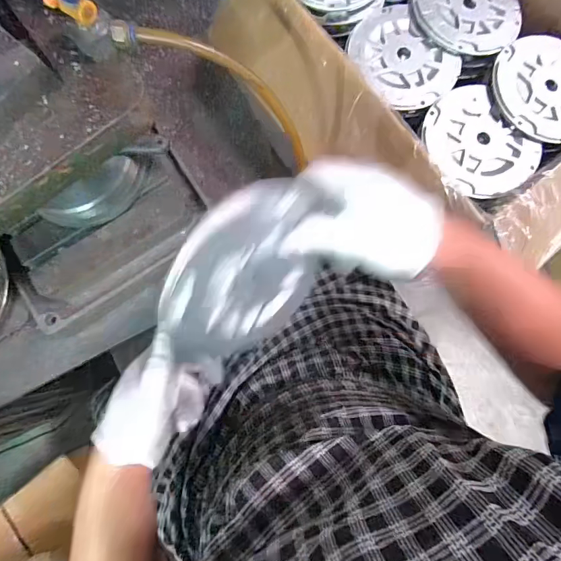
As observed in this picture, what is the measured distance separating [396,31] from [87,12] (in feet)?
1.159

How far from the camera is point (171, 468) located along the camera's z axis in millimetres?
517

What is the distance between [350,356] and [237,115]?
1.418ft

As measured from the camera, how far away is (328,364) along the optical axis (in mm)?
526

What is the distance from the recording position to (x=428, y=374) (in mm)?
516

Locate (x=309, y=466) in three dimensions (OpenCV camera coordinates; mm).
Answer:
(23, 143, 307)

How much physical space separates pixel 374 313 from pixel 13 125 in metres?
0.461

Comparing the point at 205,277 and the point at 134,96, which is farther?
the point at 134,96

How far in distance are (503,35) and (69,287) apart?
2.154ft

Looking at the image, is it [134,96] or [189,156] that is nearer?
[134,96]

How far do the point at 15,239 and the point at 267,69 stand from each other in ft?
1.373

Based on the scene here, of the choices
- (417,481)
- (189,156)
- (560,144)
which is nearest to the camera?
(417,481)

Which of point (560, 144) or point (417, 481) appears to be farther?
point (560, 144)

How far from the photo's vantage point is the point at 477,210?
0.426 meters

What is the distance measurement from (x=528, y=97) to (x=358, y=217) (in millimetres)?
330

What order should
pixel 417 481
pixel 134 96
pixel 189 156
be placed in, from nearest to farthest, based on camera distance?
pixel 417 481 → pixel 134 96 → pixel 189 156

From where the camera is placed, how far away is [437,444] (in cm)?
26.3

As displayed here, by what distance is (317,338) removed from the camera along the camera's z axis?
58.8 cm

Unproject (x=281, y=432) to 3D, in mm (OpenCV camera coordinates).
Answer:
(2, 139, 366)

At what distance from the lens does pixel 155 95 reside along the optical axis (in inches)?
26.99

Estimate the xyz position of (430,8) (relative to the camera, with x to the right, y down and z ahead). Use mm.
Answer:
(182, -328, 476)

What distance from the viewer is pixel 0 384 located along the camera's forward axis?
2.082ft

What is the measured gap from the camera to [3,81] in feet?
1.065
